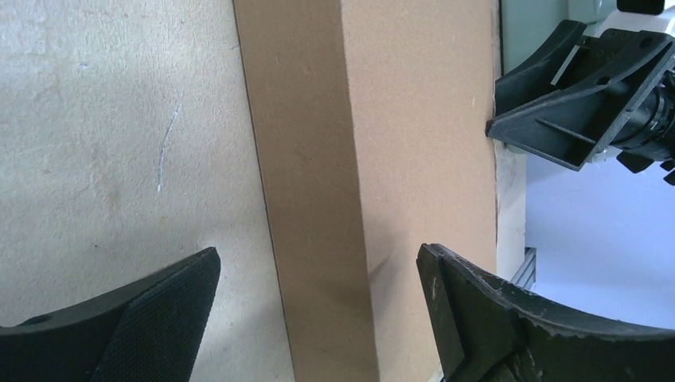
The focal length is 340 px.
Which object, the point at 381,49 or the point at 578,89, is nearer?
the point at 381,49

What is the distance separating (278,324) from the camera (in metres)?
0.187

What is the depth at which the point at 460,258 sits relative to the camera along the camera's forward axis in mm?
126

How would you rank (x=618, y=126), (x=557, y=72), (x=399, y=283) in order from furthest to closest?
(x=557, y=72), (x=618, y=126), (x=399, y=283)

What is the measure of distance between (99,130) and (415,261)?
144mm

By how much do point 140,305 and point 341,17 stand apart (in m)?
0.110

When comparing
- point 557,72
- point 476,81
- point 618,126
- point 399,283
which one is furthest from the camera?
point 557,72

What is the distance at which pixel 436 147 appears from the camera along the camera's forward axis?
18.5 centimetres

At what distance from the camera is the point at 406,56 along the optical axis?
0.155 metres

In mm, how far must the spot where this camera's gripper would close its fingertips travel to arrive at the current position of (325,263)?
10

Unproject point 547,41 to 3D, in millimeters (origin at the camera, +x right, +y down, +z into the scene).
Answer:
(178, -133, 295)

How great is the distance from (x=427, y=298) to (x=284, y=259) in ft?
0.240

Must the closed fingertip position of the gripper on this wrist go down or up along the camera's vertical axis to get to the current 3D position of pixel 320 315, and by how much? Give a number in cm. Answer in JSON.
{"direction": "down", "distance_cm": 3.5}

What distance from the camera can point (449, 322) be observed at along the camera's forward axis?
0.408 ft

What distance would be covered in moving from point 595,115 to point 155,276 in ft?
0.977

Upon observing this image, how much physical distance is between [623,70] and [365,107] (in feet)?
0.695

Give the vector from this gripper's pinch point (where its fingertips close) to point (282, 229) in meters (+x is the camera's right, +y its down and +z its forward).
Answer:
(-0.022, -0.007, 0.022)

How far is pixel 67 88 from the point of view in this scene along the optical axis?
11.1 centimetres

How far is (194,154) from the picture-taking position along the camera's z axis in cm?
14.6

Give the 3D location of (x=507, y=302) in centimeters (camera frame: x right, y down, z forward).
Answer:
(4.1, 2.7, 8.5)

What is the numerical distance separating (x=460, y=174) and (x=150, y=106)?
0.172 m

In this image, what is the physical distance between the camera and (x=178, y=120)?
0.140 metres

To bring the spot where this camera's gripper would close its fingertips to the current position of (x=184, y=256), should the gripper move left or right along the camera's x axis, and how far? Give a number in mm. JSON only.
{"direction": "left", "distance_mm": 59}

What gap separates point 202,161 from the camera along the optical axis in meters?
0.149

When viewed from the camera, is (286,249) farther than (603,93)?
No

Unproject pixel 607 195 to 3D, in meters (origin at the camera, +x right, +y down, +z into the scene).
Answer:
(0.473, 0.002, 0.604)

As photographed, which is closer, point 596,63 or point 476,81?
point 476,81
